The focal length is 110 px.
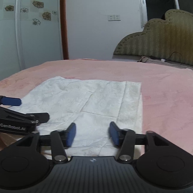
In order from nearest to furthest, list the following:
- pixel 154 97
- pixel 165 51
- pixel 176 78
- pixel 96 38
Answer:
pixel 154 97 → pixel 176 78 → pixel 165 51 → pixel 96 38

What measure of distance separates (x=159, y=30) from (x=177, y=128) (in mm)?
1542

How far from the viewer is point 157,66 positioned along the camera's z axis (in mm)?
670

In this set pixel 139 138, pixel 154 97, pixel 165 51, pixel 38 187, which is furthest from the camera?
pixel 165 51

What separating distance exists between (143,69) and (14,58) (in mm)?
1178

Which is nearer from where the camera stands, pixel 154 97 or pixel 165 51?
pixel 154 97

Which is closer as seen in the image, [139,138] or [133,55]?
[139,138]

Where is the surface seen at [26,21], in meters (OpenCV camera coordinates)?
(-0.810, -0.890, 0.899)

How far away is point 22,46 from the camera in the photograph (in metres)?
0.950

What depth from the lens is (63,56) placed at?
1784 mm

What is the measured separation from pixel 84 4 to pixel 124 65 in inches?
57.95

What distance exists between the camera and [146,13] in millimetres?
1164

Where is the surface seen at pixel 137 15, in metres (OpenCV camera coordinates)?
(0.597, -1.160, 1.207)

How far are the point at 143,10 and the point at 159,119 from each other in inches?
66.36

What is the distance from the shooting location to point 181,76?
49.8cm

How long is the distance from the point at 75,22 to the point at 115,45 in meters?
0.780

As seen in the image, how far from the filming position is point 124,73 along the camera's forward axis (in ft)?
1.757

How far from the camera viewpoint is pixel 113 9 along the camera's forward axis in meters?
1.272

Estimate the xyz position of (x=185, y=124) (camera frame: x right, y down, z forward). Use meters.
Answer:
(0.195, 0.059, 0.182)

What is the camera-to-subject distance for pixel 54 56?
1568 mm

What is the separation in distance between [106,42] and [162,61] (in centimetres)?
85.5

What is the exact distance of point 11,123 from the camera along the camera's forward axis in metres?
0.122

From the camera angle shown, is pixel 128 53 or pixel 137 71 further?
pixel 128 53
